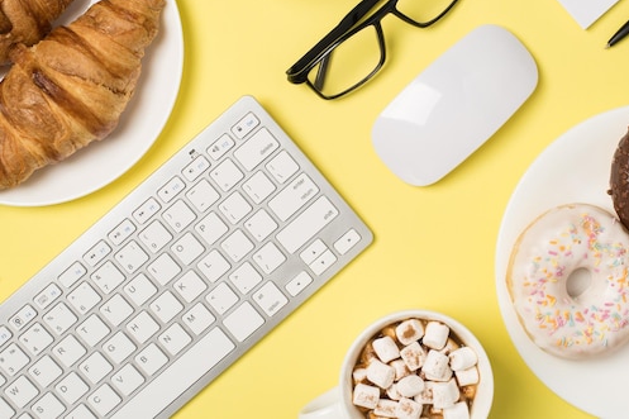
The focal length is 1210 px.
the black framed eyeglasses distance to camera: 750 mm
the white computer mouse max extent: 113 mm
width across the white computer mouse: 58 mm
